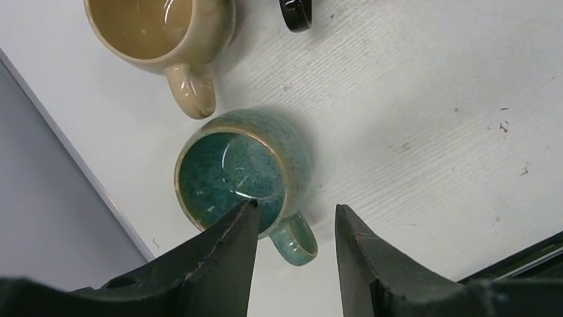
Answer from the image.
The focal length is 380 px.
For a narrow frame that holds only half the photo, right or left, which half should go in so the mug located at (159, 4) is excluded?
Right.
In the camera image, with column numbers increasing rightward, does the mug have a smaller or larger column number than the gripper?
Smaller.
